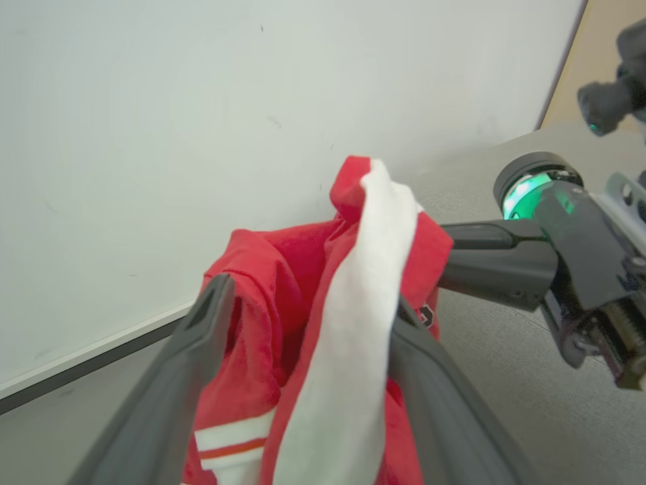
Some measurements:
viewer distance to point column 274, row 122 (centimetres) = 68
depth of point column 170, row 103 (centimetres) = 54
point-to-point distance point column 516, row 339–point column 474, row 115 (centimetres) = 94
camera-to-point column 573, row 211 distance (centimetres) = 16
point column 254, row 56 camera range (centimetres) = 60
